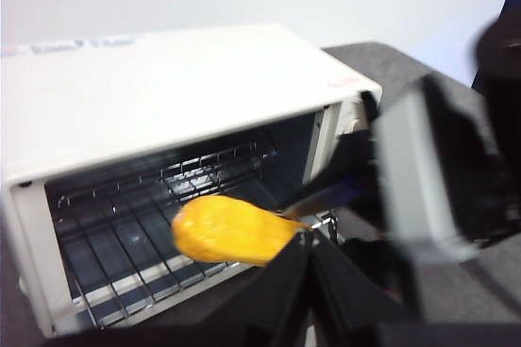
Using screen coordinates where y increases downward, is the dy needed to move a cursor from the oven located at (171,81) to the corn located at (227,229) positive or negative?
positive

To back off from the oven located at (171,81), should the gripper head right or left in the camera's view?
right

Which side edge of the image is the oven located at (171,81) close to, left or right?
left

